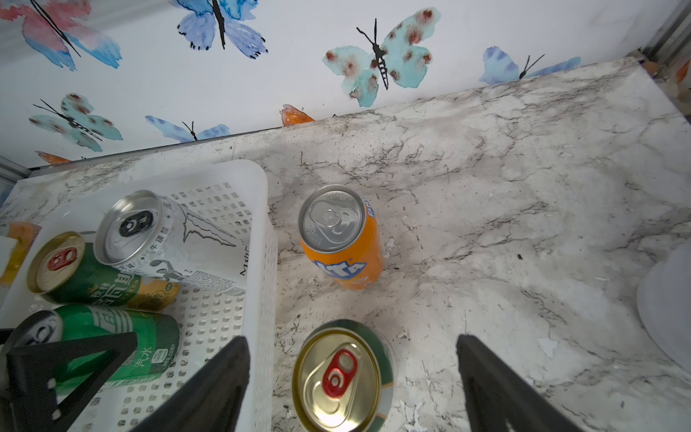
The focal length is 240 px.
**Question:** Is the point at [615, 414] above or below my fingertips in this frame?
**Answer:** below

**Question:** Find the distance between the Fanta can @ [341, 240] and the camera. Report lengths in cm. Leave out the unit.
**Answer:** 17.6

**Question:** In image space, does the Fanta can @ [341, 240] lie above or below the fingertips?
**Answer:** above

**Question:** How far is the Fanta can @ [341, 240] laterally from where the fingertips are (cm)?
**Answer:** left 0.6

